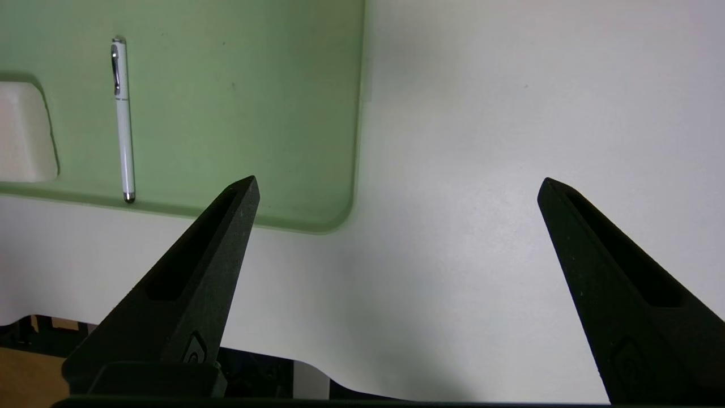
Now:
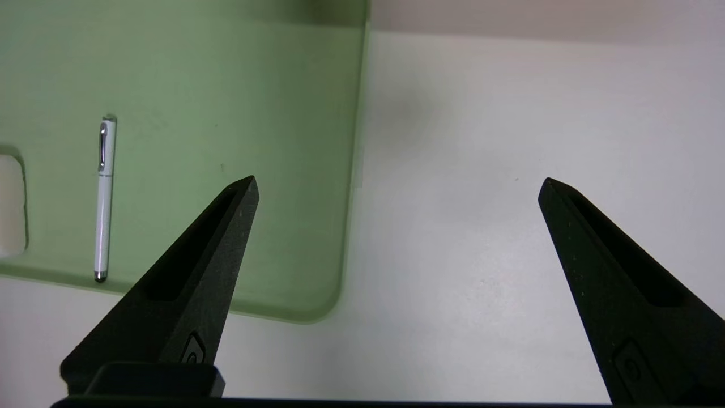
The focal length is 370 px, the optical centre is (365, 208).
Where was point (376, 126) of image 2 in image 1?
[383, 38]
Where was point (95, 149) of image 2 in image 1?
[109, 74]
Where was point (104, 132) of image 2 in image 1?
[115, 56]
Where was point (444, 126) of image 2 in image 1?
[451, 35]
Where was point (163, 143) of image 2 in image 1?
[174, 64]
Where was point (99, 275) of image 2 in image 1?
[128, 196]
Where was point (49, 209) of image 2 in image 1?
[73, 134]
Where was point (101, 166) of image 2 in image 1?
[116, 90]
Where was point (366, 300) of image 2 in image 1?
[376, 212]
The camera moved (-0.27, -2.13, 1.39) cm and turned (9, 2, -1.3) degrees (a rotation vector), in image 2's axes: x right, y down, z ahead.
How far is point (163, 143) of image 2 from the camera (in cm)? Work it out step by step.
Same point in image 1: (174, 64)
Lens distortion: small
Without the rotation = (174, 64) rotated by (-9, -2, 1.3) degrees = (170, 121)
Parallax in y = 121 − 143 = -22 px
Pixels from centre = 121 − 208 = -87 px
Depth = (focal length × move down − pixels from centre × move ahead) ÷ parallax = (370 × (-2.13) − (-87) × 1.39) ÷ (-22) = (-788.1 − (-120.93)) ÷ (-22) = -667.17 ÷ (-22) = 30.3 cm
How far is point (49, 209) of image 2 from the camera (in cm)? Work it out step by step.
Same point in image 1: (73, 134)
Lens distortion: small
Without the rotation = (73, 134) rotated by (-9, -2, 1.3) degrees = (59, 185)
Parallax in y = 185 − 209 = -24 px
Pixels from centre = 185 − 208 = -23 px
Depth = (focal length × move down − pixels from centre × move ahead) ÷ parallax = (370 × (-2.13) − (-23) × 1.39) ÷ (-24) = (-788.1 − (-31.97)) ÷ (-24) = -756.13 ÷ (-24) = 31.5 cm
